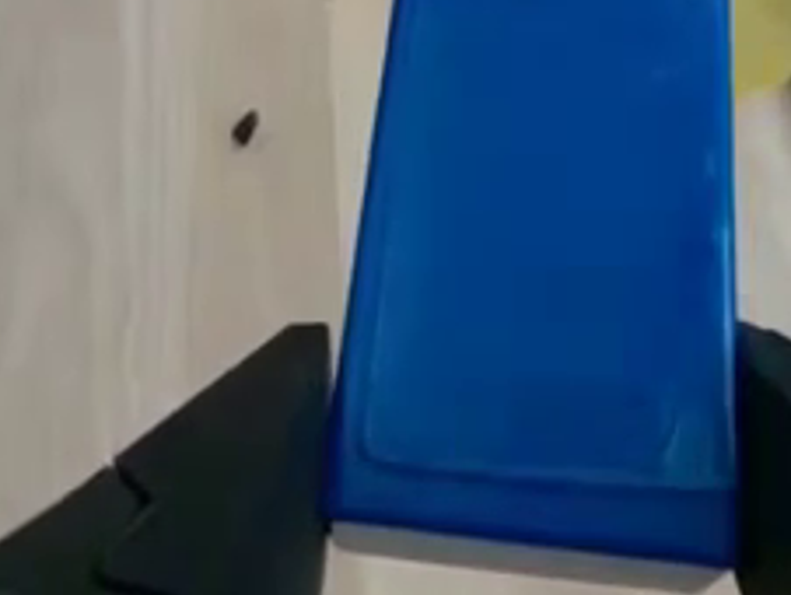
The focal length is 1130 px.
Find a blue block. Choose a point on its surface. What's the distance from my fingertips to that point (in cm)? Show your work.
Where the fingertips would meet: pixel (514, 365), depth ≈ 10.9 cm
Blue block: pixel (533, 372), depth ≈ 9.5 cm
Forward = object depth - fingertip depth = 9.5 - 10.9 = -1.4 cm
Right of the fingertips ≈ 0.0 cm
Down from the fingertips ≈ -0.2 cm
Total distance = sqrt(forward^2 + right^2 + down^2) = sqrt((-1.4)^2 + 0.0^2 + (-0.2)^2) = 1.4 cm
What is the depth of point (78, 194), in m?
0.281
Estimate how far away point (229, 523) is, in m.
0.067
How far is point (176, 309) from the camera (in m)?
0.279
